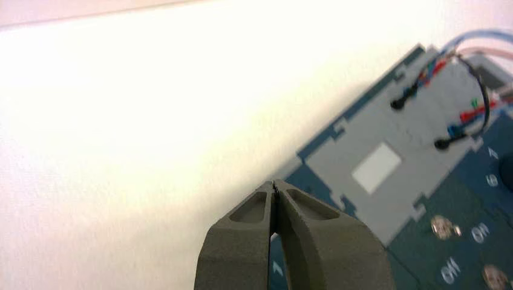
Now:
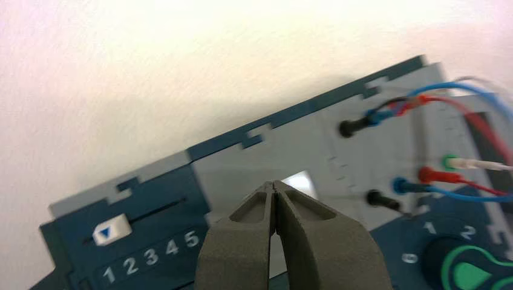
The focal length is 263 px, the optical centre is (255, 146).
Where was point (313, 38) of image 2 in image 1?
[193, 144]
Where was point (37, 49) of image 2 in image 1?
out of view
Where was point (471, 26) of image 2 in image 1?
[324, 90]
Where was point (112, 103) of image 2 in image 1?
[17, 265]
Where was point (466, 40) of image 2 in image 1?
[324, 101]
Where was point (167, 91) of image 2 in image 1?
[70, 235]
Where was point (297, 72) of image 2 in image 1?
[186, 178]
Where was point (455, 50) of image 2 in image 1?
[319, 111]
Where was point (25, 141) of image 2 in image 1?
out of view
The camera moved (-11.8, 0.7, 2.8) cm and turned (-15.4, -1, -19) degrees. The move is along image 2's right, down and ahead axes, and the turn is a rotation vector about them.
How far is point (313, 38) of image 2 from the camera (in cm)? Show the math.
In image 1: (193, 144)
Lens distortion: small
With the camera's turn undone = (193, 144) rotated by (15.4, 1, 19) degrees = (211, 52)
Parallax in x = 211 - 313 = -102 px
Pixels from centre = 211 - 255 = -44 px
Depth = (focal length * move right - pixels from centre * move ahead) / parallax = (263 * (-11.8) - (-44) * 2.8) / (-102) = (-3103.4 - (-123.2)) / (-102) = -2980.2 / (-102) = 29.2 cm
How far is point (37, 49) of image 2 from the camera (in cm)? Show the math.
In image 1: out of view, so can't triangulate
Estimated depth ~ 26.3 cm
